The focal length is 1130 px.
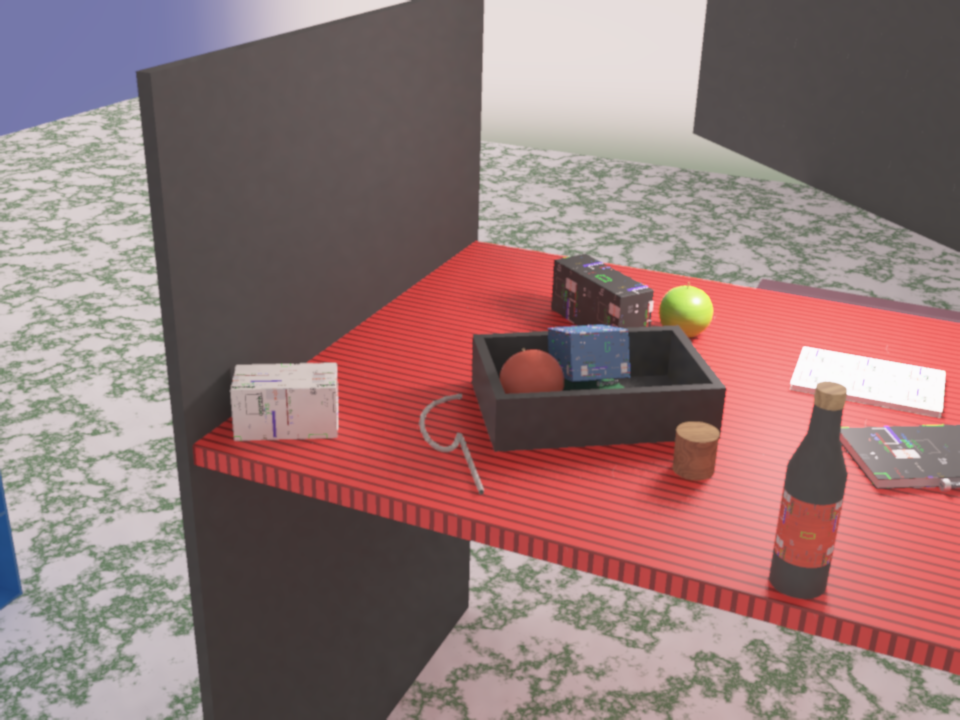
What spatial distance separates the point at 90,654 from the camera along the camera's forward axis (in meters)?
2.37

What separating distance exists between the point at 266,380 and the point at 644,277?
0.82m

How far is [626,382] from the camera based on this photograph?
1617 millimetres

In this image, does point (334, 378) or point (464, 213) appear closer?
point (334, 378)

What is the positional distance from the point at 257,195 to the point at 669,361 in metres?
0.62

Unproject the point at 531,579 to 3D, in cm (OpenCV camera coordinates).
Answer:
(12.0, 51.4, 264.4)

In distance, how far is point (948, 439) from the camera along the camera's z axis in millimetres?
1464

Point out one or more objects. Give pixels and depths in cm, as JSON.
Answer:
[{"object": "book", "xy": [873, 381], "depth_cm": 162.3}]

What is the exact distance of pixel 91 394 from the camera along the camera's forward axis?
3.43 meters

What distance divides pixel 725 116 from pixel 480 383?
5.11 m

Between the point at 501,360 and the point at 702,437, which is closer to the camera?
the point at 702,437

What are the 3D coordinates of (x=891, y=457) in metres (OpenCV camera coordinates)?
(0.517, 0.122, 1.418)

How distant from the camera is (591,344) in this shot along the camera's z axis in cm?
145.0

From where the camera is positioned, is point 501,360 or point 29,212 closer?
point 501,360

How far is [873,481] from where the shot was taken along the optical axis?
4.549 ft

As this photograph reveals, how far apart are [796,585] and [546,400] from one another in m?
0.39

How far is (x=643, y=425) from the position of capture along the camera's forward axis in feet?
4.76

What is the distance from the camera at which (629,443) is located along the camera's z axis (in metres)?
1.46
